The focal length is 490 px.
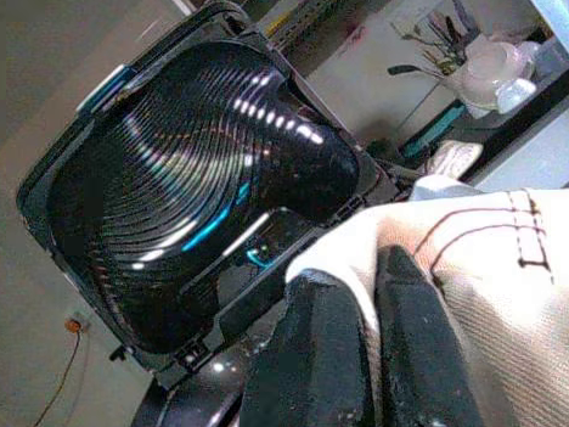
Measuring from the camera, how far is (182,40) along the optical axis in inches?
29.09

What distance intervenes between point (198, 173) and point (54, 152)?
24.3 cm

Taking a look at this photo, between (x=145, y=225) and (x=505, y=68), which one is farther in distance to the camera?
(x=505, y=68)

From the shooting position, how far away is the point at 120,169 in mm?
753

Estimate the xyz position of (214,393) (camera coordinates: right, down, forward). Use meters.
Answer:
(-0.104, 0.270, 0.735)

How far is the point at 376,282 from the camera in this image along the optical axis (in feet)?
0.266

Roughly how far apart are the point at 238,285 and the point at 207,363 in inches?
5.19

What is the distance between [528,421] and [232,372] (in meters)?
0.713

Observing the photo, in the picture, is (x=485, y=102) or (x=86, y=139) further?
(x=485, y=102)

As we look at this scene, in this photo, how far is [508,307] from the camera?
0.091m

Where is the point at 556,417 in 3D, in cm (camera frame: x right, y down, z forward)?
(4.1, 3.1, 7.1)

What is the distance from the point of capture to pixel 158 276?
744 millimetres

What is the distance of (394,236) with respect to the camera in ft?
0.322

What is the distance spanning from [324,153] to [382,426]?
68.1 centimetres

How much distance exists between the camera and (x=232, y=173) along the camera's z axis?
0.724 m

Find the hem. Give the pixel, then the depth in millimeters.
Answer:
(562, 309), 90 millimeters

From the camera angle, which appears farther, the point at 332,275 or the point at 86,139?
the point at 86,139

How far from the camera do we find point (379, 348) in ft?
0.232
